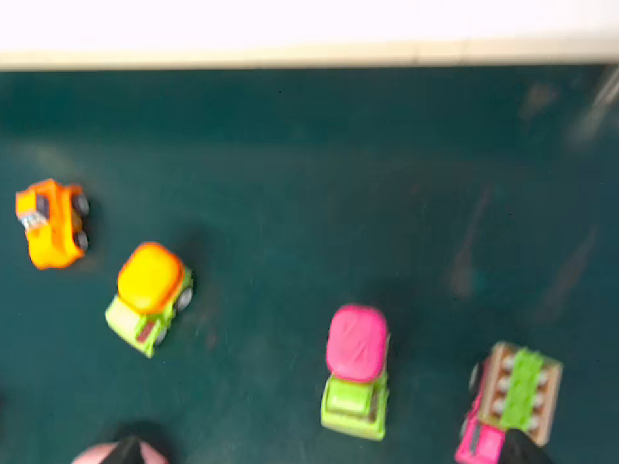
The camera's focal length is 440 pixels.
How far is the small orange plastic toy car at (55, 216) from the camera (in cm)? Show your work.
True size ~ 4.8 cm
Opposite edges: (44, 181), (70, 263)
Apparent size = sqrt((70 - 44)**2 + (263 - 181)**2) = 86 px
Distance from the camera = focal length * true size / apparent size = 440 * 4.8 / 86 = 24.6 cm
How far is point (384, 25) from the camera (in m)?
0.204
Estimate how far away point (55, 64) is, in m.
0.252
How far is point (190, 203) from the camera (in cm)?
26.8
